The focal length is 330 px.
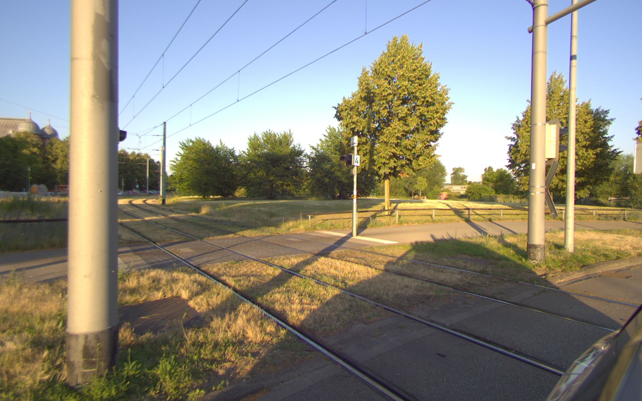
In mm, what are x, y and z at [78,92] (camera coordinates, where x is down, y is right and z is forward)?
(-751, -1757, 2390)

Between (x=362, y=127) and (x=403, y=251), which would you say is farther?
(x=362, y=127)

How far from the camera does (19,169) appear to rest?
6313cm

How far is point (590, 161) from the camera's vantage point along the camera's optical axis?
65.8ft

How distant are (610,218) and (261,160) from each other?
118 ft

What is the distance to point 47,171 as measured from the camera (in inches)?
2874

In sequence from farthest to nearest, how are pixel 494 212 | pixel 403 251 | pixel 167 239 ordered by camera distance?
pixel 494 212 → pixel 167 239 → pixel 403 251

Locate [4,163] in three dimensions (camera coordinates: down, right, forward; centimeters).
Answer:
(-656, -5780, 6035)

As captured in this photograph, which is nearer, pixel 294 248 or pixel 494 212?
pixel 294 248

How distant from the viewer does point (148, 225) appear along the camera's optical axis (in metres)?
15.6

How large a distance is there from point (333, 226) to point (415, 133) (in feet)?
23.3

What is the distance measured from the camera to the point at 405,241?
10.9 metres

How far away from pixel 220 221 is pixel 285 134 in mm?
30902

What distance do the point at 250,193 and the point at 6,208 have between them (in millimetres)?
29125

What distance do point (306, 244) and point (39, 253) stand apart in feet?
22.1

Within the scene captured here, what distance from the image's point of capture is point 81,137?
7.89 ft

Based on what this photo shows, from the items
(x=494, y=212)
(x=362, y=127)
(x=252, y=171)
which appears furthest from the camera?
(x=252, y=171)

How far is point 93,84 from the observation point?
2.41 m

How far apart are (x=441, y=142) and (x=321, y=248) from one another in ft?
36.0

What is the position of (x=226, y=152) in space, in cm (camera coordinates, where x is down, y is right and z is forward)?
(-625, -1272, 4475)

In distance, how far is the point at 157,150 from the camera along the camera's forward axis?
119 feet

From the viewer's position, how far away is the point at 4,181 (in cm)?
6075

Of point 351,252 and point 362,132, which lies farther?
point 362,132
